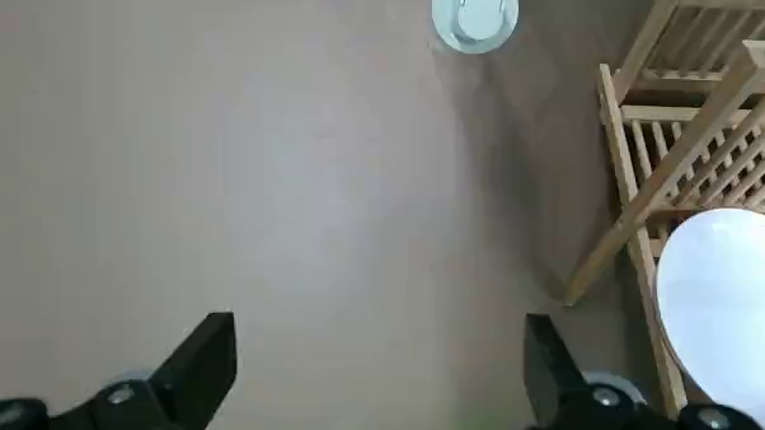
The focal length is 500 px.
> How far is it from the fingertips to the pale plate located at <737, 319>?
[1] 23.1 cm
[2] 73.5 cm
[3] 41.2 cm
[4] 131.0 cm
3
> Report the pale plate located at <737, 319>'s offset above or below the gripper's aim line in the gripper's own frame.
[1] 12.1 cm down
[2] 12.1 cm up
1
